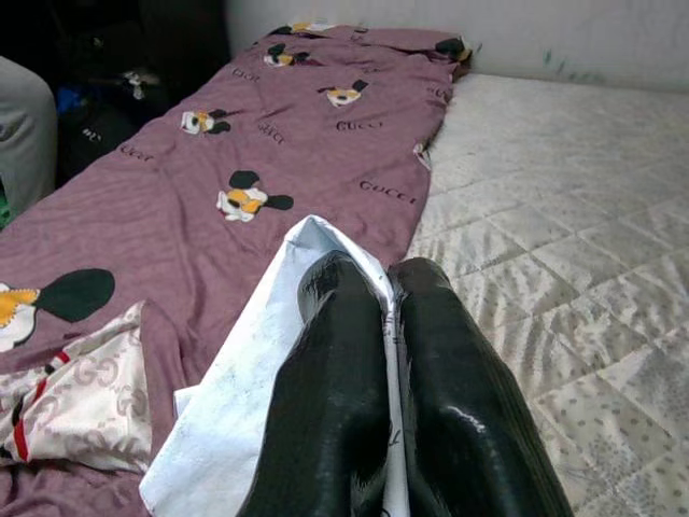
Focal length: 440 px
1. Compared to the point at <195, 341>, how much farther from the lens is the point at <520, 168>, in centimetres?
33.0 centimeters
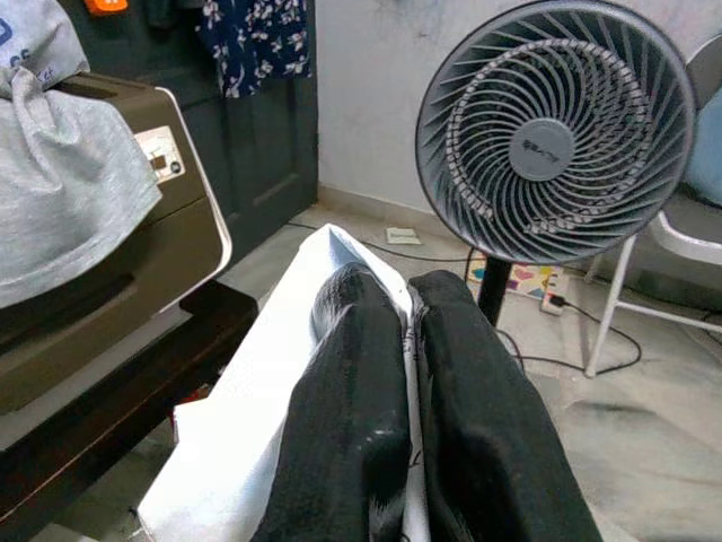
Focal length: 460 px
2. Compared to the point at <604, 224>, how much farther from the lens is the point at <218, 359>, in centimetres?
12.0 centimeters
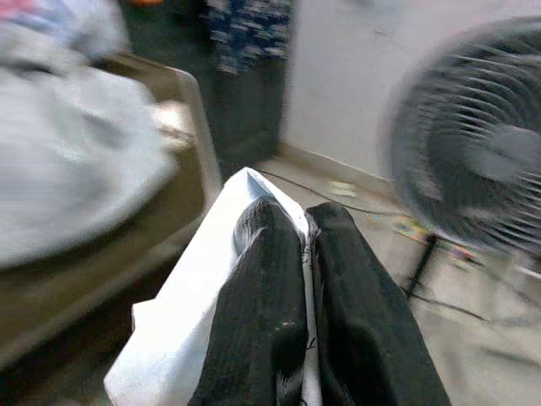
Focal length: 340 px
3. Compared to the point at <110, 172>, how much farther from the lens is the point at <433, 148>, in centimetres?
11.0 centimeters
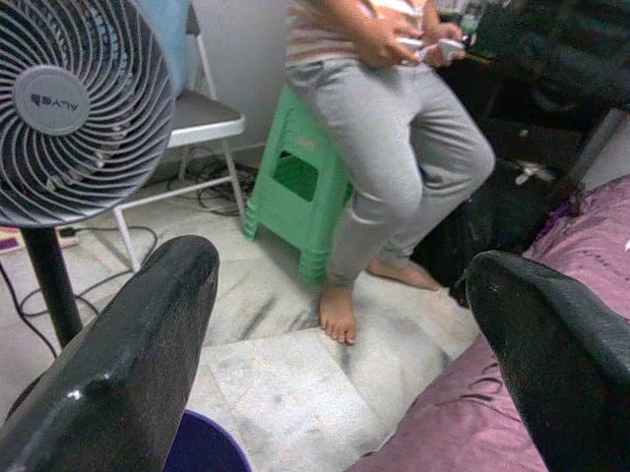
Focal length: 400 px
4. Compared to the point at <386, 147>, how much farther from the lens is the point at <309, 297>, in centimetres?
33.4 centimeters
